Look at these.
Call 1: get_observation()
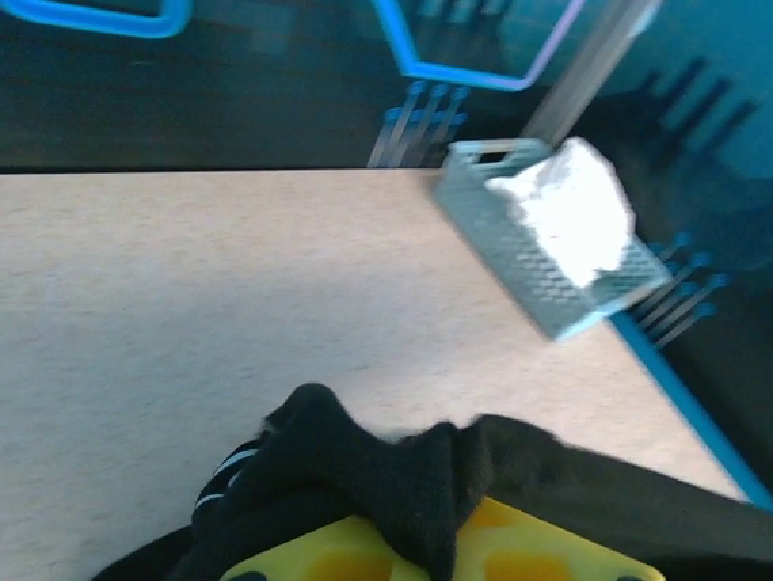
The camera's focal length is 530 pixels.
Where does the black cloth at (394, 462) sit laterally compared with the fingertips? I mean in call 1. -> 0.3 inches left
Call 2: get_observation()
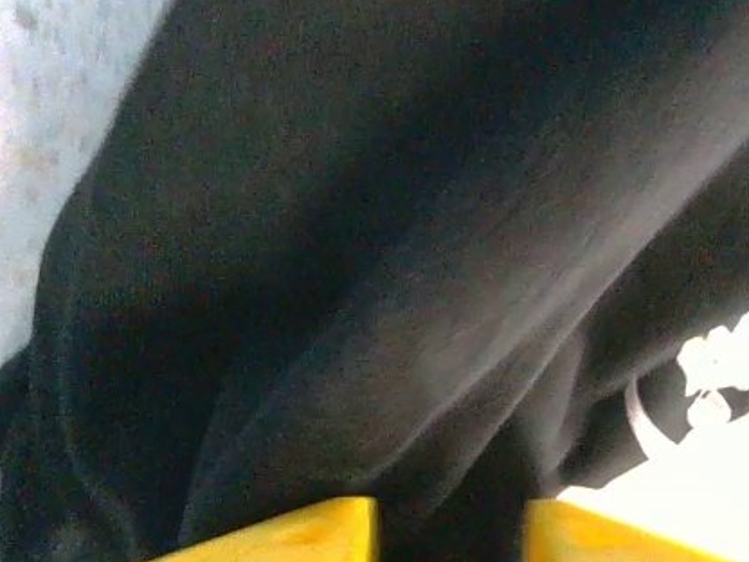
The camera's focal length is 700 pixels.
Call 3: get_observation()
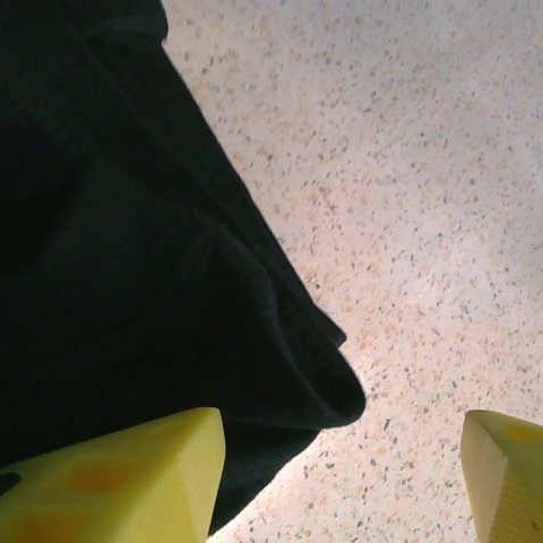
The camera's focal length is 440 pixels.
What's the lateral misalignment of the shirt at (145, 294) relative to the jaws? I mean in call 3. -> 2.6 inches left
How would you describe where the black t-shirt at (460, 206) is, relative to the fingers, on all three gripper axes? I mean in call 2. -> 0.0 inches right, then 1.7 inches up, then 0.2 inches forward
